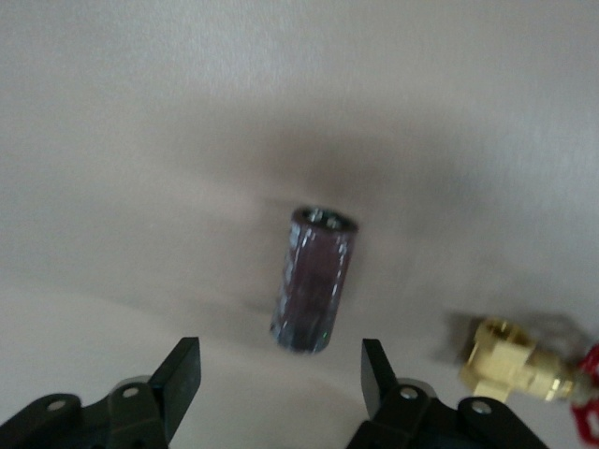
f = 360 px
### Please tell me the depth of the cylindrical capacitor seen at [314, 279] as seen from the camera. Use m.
Estimated at 0.158 m.

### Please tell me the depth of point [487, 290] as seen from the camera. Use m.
Estimated at 0.184 m.

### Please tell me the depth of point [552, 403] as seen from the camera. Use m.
Estimated at 0.206 m.

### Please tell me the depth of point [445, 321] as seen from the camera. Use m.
Estimated at 0.190 m.

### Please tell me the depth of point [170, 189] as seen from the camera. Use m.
Estimated at 0.169 m.

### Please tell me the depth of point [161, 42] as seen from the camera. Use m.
Estimated at 0.149 m.

